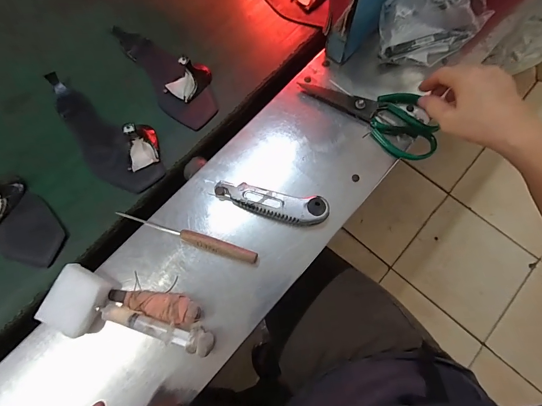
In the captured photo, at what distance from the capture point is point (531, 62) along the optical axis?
124.3 centimetres

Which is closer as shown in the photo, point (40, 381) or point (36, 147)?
point (40, 381)

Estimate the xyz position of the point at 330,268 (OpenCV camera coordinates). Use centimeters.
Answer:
(11.2, 12.2, 56.8)

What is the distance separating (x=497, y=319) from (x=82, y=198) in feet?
4.466

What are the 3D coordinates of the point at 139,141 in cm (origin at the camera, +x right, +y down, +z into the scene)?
(-19.2, -9.0, 44.6)

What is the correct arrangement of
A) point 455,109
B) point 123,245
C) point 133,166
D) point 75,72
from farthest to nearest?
point 75,72, point 133,166, point 123,245, point 455,109

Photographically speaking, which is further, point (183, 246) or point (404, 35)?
point (404, 35)

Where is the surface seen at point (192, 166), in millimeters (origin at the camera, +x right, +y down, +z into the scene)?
(-117, -54, 456)

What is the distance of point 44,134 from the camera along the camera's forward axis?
470mm

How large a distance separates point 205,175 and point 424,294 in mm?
1100

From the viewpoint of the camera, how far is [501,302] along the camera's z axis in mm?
1119

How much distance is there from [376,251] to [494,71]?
3.178ft

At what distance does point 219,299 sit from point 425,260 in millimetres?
1081

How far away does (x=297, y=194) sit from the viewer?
15.97 inches

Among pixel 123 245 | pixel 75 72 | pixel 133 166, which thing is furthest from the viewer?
pixel 75 72

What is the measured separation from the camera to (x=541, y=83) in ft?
4.695

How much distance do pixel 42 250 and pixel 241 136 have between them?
0.309 m

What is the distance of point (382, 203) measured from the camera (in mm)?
1246

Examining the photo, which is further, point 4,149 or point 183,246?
point 4,149

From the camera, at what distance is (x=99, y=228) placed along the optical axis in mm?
429

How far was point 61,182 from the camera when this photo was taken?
446 mm

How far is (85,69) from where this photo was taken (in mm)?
492

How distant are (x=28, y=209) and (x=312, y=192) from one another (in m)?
0.396
